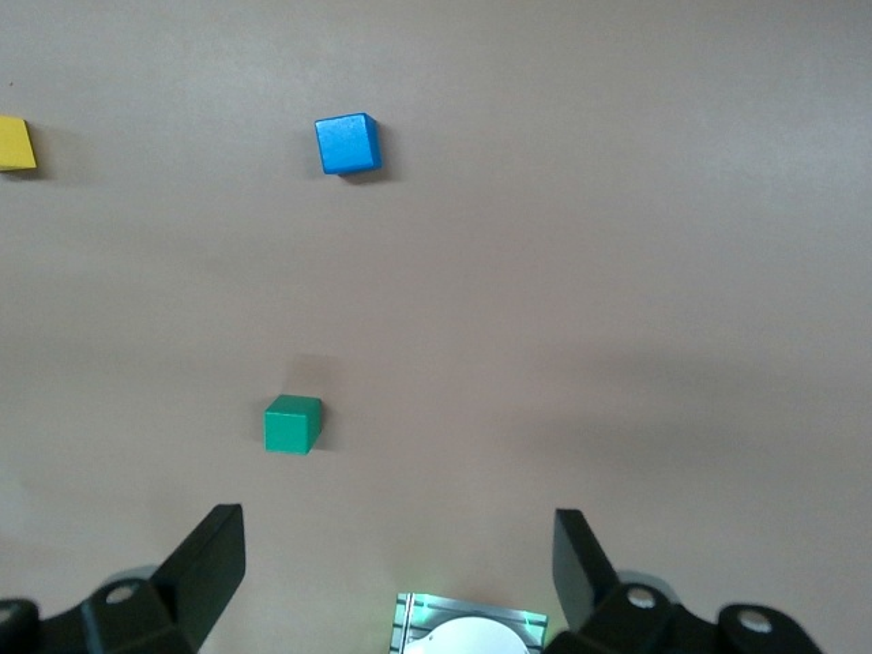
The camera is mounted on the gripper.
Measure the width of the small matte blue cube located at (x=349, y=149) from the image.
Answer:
5.6 cm.
